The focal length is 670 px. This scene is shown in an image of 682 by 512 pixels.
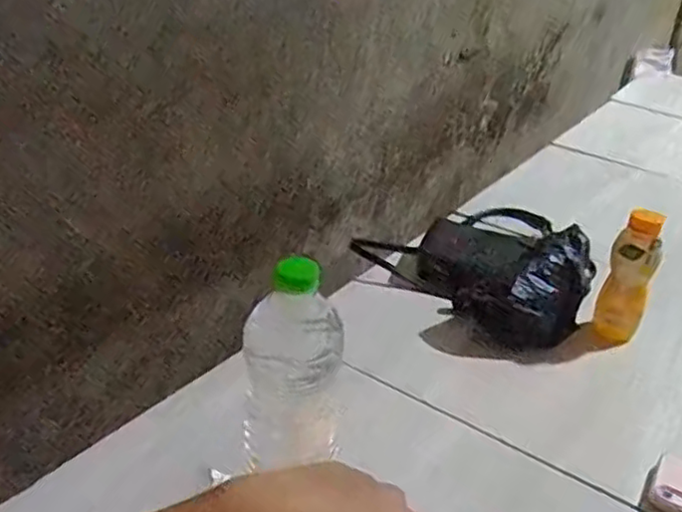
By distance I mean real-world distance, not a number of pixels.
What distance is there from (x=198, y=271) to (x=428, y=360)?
1.930 feet

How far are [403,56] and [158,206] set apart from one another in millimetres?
734

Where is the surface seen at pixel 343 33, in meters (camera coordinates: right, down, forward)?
(0.006, -0.445, 1.334)

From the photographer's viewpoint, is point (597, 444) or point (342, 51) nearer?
point (597, 444)

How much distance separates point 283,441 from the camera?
504 millimetres

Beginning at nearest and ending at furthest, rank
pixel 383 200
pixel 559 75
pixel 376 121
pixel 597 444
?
pixel 597 444, pixel 376 121, pixel 383 200, pixel 559 75

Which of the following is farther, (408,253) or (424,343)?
(408,253)

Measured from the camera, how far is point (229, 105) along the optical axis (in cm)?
116.0

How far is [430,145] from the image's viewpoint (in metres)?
1.843

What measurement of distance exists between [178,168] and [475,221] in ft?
1.715

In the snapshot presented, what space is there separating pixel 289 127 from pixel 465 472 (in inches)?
31.72

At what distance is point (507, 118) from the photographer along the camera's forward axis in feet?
7.569

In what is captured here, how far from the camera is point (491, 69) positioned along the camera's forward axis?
6.608ft

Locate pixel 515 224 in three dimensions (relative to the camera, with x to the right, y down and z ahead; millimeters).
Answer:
(308, -55, 1176)

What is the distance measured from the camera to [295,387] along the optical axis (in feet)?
1.621

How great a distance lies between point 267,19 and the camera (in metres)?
1.140

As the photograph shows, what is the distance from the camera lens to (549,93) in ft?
8.425

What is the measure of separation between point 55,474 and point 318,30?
35.92 inches

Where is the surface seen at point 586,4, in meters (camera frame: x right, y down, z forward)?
(0.946, -0.966, 2.562)

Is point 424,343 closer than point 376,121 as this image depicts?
Yes

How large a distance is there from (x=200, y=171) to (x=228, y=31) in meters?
0.241

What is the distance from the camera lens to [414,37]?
1556 mm

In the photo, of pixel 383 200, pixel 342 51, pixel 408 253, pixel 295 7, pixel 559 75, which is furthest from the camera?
pixel 559 75
